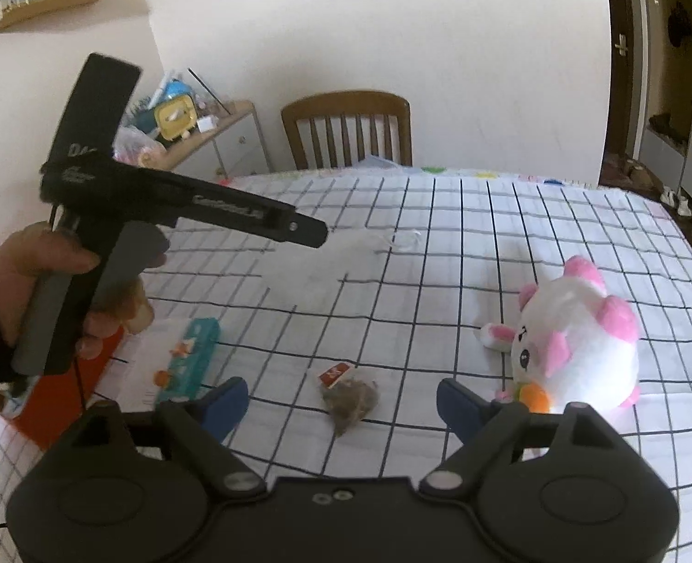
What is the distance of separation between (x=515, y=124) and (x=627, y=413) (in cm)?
109.2

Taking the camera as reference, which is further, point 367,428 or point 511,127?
point 511,127

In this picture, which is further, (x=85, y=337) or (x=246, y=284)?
(x=246, y=284)

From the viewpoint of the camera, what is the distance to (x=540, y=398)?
16.9 centimetres

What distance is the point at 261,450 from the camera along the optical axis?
0.219m

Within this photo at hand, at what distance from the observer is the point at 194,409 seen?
9.0 cm

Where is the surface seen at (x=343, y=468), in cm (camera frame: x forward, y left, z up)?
(20.2, 0.1, -12.2)

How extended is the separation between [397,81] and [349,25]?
0.251 meters

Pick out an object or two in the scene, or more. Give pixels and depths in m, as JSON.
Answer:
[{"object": "checked desk", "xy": [444, 246], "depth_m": 0.359}, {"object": "small grey pouch", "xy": [352, 398], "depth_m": 0.214}]

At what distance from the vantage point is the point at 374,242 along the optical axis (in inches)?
15.11

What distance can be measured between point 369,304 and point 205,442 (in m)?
0.254

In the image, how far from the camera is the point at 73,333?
0.494ft

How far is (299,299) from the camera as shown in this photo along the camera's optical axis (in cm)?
33.5

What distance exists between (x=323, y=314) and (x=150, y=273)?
283 mm

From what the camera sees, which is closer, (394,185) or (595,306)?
(595,306)

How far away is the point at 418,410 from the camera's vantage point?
227 mm

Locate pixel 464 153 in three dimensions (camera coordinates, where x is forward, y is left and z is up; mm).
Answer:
(1110, -420, 457)

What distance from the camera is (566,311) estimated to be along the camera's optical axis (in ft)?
0.566
